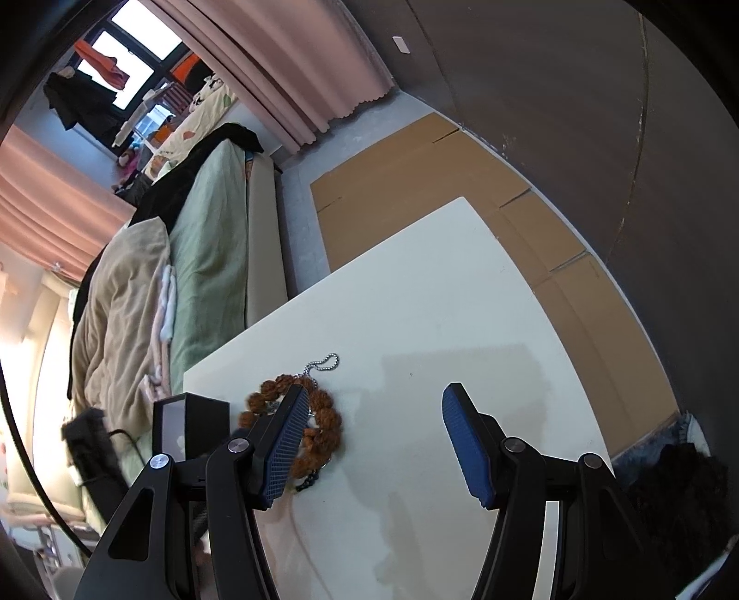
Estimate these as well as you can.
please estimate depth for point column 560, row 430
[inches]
I'd say 5 in.
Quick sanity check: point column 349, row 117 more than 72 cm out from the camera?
yep
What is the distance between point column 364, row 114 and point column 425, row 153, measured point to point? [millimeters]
Roughly 652 mm in a straight line.
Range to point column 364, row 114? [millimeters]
That's 1263 mm.
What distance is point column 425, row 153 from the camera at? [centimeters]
92 cm or so.
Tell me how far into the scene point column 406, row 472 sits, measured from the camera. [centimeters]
Roughly 17 cm from the viewpoint.
